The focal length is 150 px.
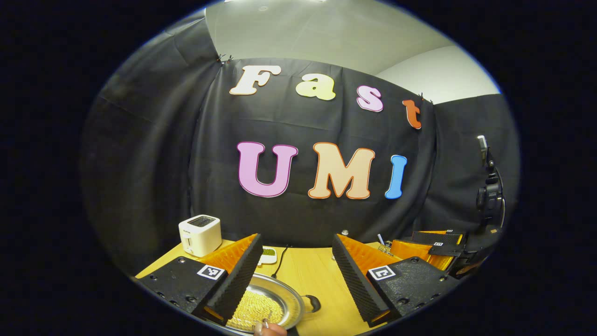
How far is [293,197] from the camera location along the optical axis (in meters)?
0.716

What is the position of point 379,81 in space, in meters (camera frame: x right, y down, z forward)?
(0.589, -0.748, 0.790)

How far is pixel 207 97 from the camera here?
0.690 meters

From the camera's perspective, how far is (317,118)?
0.727m

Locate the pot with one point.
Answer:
[268, 306]

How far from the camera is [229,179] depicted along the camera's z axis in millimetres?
702

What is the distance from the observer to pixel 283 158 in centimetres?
71.7

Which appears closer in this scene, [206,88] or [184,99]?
[184,99]

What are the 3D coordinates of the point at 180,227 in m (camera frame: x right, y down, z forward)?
(-0.450, 0.239, 0.388)

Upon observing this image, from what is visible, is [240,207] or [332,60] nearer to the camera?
[240,207]

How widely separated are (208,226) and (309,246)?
52.2cm

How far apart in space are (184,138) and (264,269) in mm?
826

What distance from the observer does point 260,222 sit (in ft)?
2.304

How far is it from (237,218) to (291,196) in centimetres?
31.6

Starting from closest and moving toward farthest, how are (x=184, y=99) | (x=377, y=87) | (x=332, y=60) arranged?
(x=184, y=99), (x=377, y=87), (x=332, y=60)

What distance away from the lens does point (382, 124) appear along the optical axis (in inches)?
29.79

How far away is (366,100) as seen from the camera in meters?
0.761

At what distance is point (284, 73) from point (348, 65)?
1.198m
